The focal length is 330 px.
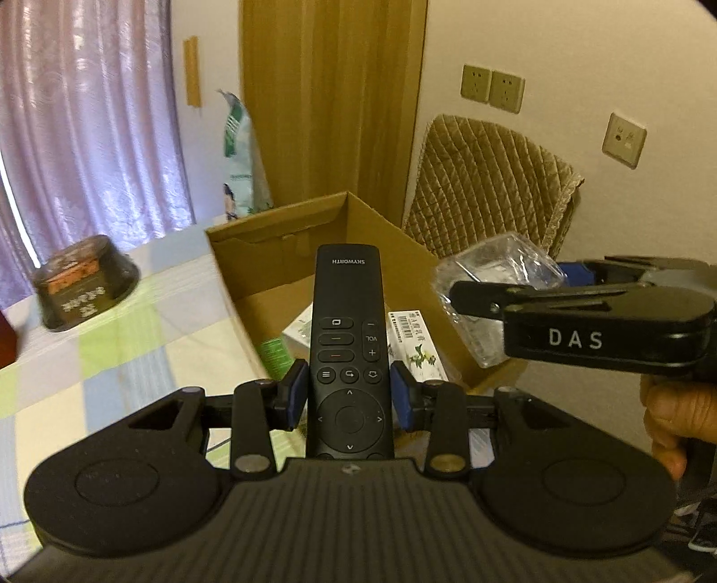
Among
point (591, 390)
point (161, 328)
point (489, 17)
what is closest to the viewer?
point (161, 328)

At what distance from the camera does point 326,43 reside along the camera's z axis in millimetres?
564

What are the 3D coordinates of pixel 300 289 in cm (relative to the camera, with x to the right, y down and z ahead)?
(-7.7, 0.4, 49.6)

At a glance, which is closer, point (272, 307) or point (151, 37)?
point (272, 307)

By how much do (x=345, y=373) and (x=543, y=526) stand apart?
11.4 cm

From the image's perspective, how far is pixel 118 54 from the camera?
2.580ft

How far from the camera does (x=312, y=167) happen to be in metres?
0.742

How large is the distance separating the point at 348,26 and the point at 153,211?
3.753 ft

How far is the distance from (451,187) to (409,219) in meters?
0.173

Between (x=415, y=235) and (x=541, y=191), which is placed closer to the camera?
(x=541, y=191)

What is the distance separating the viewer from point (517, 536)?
0.124 feet

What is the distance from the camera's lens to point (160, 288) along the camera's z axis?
48.3 cm

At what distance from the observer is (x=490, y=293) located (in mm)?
149

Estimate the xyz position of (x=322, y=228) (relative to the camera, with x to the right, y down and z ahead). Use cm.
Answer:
(-4.1, -8.3, 47.4)

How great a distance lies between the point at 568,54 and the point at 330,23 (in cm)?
49.9

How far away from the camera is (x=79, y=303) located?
39.9 cm

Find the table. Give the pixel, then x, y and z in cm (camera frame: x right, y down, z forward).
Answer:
[117,358], at (-32.2, 9.9, 37.1)

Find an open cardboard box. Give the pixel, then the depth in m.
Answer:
[287, 250], 0.464 m

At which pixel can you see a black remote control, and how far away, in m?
(348, 340), 0.157 m

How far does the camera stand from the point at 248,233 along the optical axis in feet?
1.359
